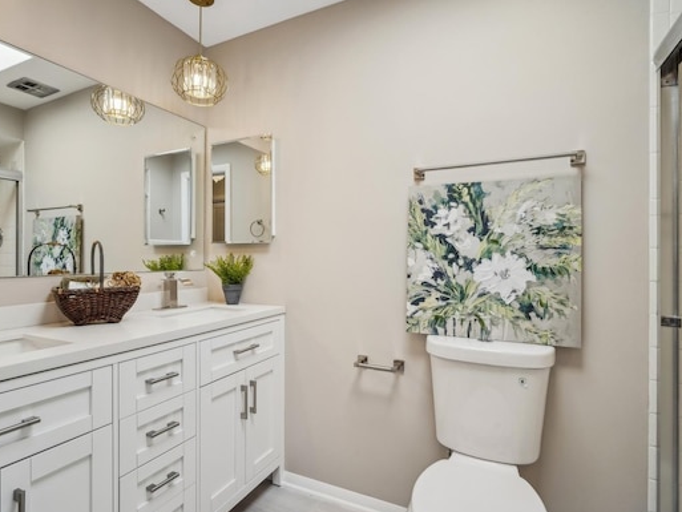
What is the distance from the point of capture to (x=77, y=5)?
5.34 feet

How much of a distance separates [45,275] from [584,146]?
2118mm

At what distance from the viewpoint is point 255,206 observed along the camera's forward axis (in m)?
2.09

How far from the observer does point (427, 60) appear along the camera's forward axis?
176cm

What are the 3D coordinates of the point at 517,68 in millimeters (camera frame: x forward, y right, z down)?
(1605, 696, -741)

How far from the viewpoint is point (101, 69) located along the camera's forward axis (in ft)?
5.69

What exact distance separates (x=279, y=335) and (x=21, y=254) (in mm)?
1133

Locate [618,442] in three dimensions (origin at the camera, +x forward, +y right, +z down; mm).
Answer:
(1438, 985, 664)

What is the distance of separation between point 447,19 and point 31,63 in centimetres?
168

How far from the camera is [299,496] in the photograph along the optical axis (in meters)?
1.90

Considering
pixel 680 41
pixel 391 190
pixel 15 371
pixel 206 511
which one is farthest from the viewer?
pixel 391 190

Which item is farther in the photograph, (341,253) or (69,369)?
(341,253)

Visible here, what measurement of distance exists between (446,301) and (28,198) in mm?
1687

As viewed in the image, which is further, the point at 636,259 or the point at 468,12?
the point at 468,12

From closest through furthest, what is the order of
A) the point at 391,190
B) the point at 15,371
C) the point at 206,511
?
the point at 15,371, the point at 206,511, the point at 391,190

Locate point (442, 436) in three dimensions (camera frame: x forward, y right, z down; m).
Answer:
(1.54, 0.39, 0.71)

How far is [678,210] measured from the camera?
1.32 m

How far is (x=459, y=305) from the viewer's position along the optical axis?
1637mm

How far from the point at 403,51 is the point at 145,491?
2.00 m

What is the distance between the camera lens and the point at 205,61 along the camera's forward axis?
182 centimetres

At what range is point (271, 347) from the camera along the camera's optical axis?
192 centimetres

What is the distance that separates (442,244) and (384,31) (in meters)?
1.03

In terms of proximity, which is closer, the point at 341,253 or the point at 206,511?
the point at 206,511
